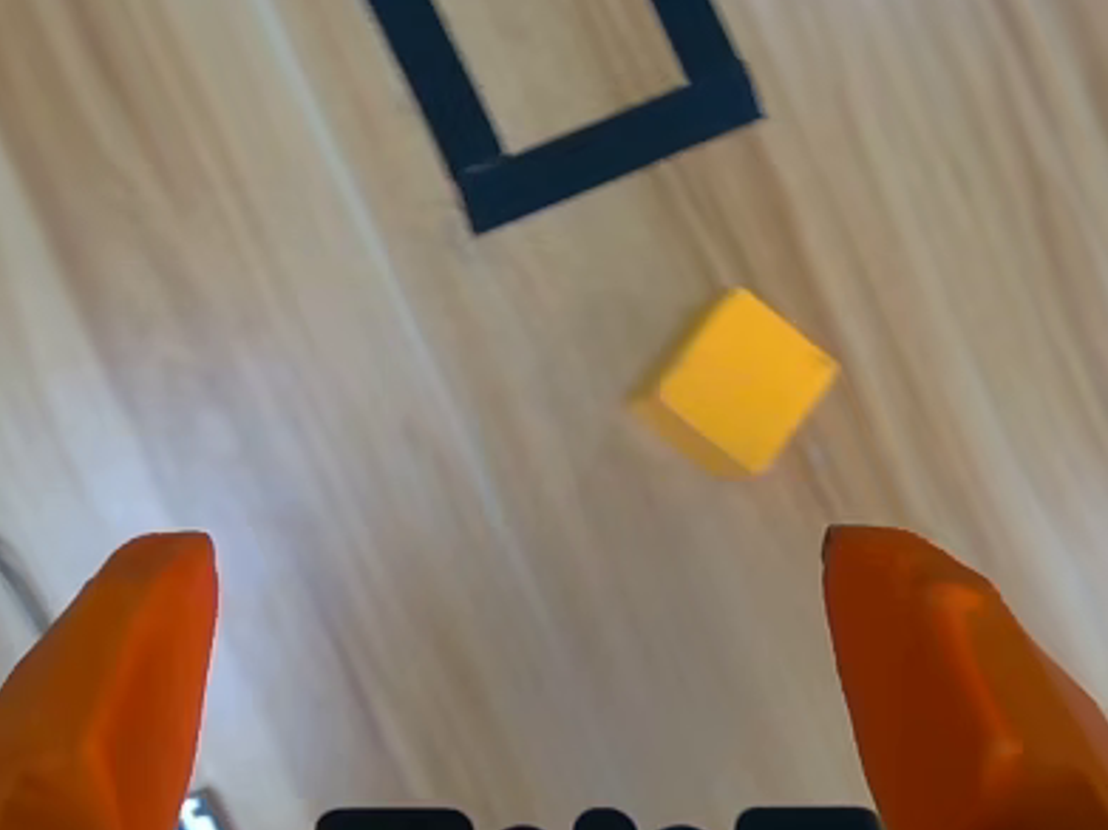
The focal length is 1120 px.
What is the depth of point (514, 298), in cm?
34.5
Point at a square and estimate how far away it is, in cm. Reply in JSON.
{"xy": [508, 185], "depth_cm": 34.6}
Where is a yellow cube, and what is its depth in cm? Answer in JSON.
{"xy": [741, 383], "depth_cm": 31.1}
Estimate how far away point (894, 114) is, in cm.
35.7
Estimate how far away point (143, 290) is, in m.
0.335
